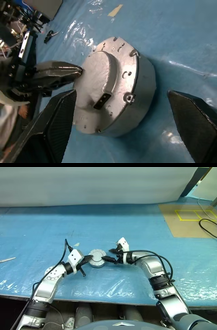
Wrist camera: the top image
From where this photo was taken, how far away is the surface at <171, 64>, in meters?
0.123
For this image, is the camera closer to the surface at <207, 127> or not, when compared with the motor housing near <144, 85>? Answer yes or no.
yes
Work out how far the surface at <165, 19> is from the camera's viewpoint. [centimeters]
14.8
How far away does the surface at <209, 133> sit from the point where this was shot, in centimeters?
6.0
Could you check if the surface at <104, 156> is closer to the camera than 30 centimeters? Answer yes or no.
yes
